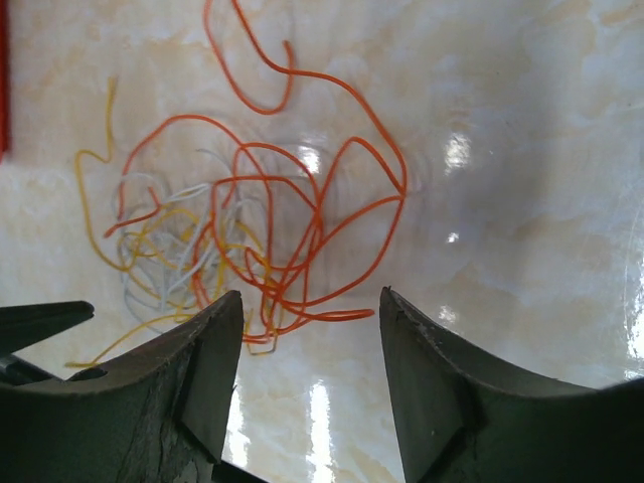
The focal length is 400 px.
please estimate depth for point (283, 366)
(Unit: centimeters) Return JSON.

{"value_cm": 21.7}

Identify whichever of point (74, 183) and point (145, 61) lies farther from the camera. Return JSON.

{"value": "point (74, 183)"}

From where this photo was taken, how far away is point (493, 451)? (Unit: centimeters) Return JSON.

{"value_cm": 5.8}

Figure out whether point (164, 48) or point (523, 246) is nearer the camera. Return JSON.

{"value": "point (523, 246)"}

